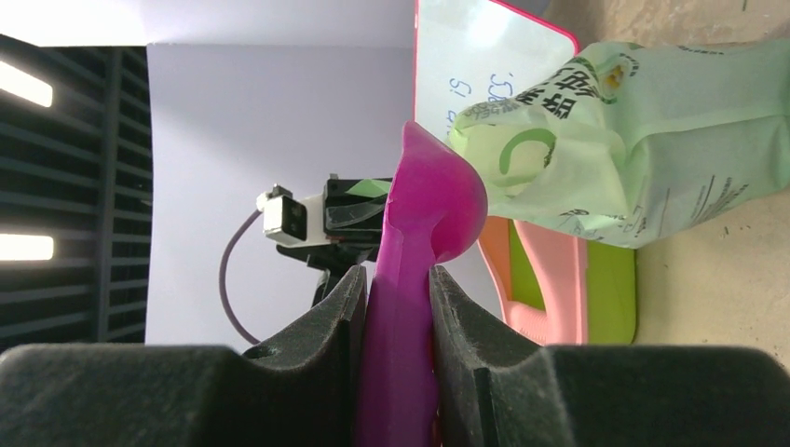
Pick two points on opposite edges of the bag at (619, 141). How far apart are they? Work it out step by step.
Physical size ≈ 14.6 cm
Edges: (618, 43), (621, 245)
Size in pixels = sqrt((621 - 618)^2 + (245 - 43)^2) = 202 px
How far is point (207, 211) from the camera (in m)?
1.006
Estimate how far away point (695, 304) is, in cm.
38.0
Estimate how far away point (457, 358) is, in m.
0.070
